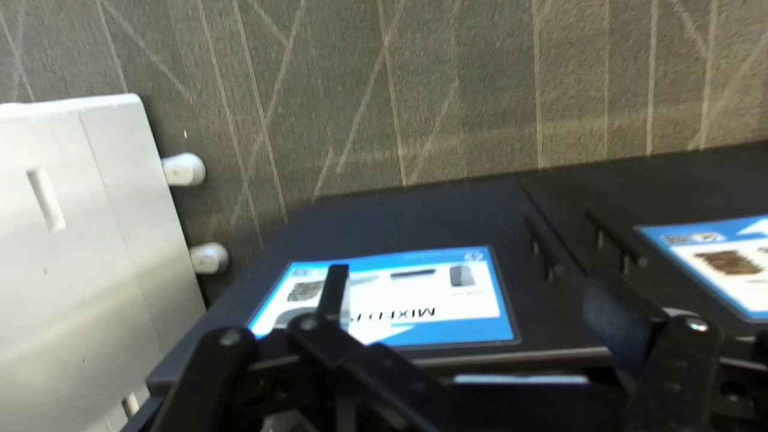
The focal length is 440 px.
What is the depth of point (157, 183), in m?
1.023
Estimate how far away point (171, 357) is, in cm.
45.8
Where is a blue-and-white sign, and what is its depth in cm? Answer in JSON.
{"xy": [420, 324], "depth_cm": 44.4}
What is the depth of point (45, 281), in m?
0.710
